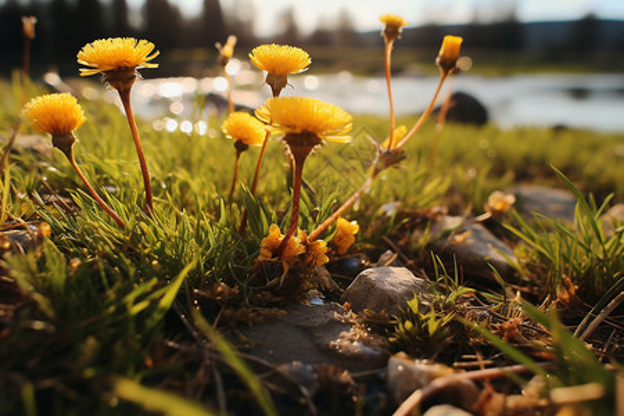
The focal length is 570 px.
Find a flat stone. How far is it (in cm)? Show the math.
Pixel: (316, 339)
Endpoints: (237, 329), (386, 347)
Size in the image = sqrt((386 - 237)**2 + (347 - 329)**2) = 150 px
True size ~ 5.0 cm
Distance = focal length * true size / size in the image = 570 * 5.0 / 150 = 19.0 cm
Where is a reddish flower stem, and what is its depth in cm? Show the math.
Pixel: (257, 172)
Endpoints: (241, 235), (278, 90)
Size in the image = sqrt((278 - 241)**2 + (235 - 90)**2) = 150 px
True size ~ 5.8 cm
Distance = focal length * true size / size in the image = 570 * 5.8 / 150 = 22.0 cm
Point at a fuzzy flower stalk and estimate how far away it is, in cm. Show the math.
Pixel: (400, 133)
Endpoints: (314, 239), (458, 36)
Size in the image = sqrt((458 - 314)**2 + (239 - 36)**2) = 249 px
True size ~ 9.4 cm
Distance = focal length * true size / size in the image = 570 * 9.4 / 249 = 21.5 cm
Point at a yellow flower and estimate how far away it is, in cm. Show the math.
Pixel: (307, 118)
Endpoints: (257, 110), (350, 126)
Size in the image = sqrt((350 - 257)**2 + (126 - 110)**2) = 94 px
True size ~ 2.9 cm
Distance = focal length * true size / size in the image = 570 * 2.9 / 94 = 17.6 cm
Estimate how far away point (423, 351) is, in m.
0.192
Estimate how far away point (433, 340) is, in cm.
19.2
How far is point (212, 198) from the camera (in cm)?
24.9
